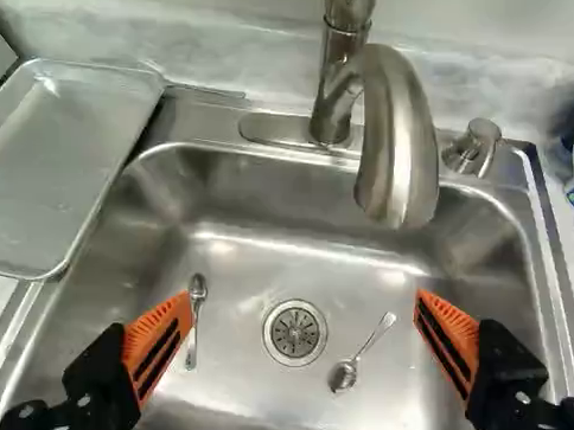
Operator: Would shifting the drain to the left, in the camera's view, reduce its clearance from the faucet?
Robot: no
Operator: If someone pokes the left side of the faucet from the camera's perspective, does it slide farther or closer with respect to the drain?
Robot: farther
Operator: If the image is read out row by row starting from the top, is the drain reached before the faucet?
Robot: no
